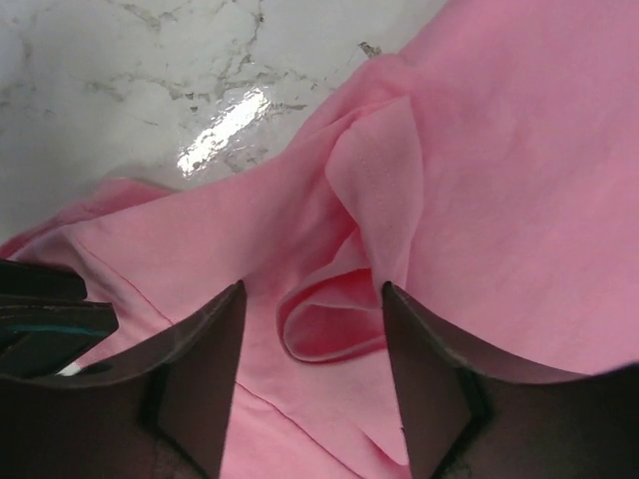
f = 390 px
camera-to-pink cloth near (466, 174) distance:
16.6 cm
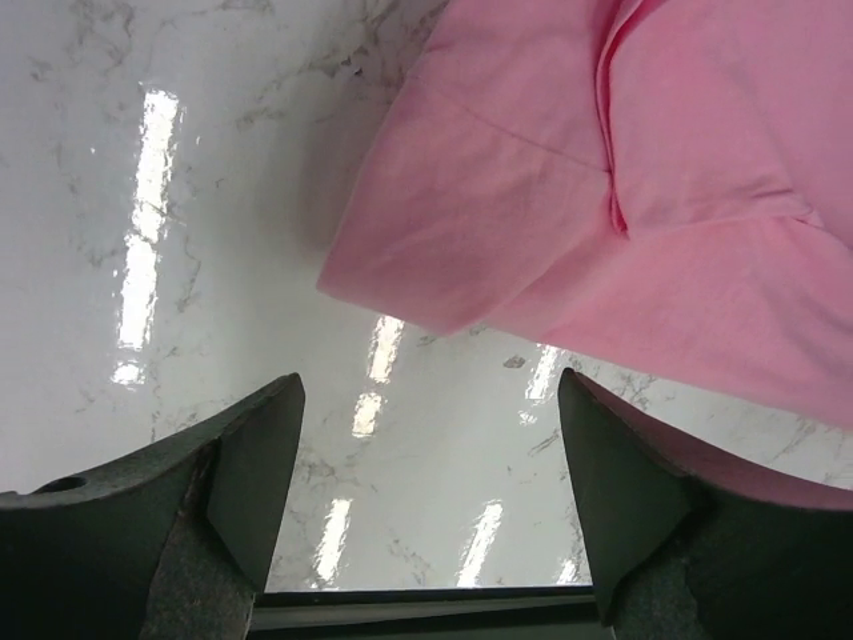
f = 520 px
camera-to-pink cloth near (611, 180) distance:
20.7 cm
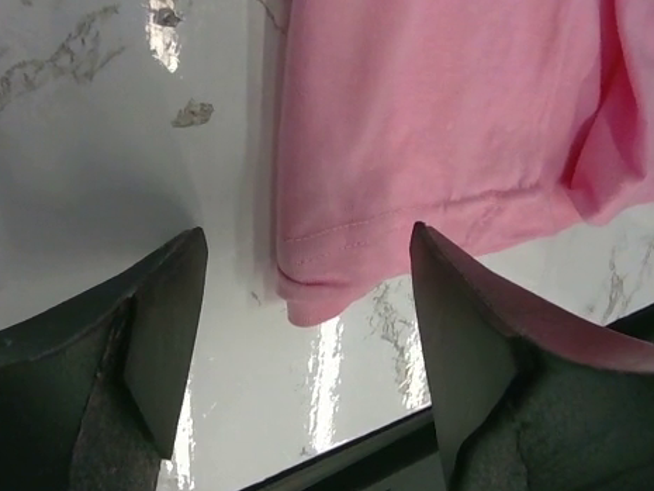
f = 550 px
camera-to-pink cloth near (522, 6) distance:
18.4 cm
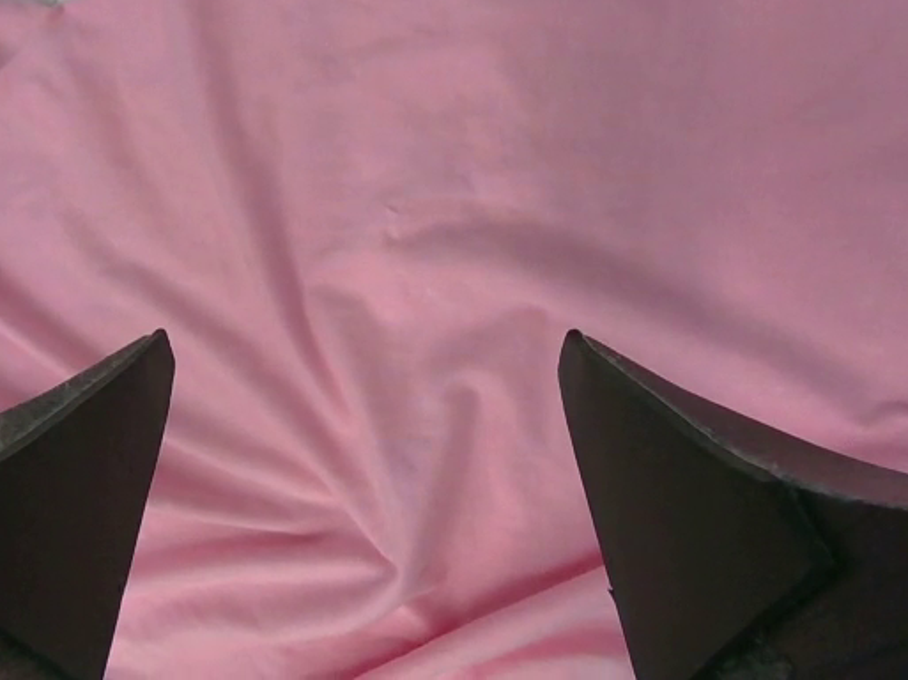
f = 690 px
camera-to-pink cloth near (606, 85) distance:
23.5 cm
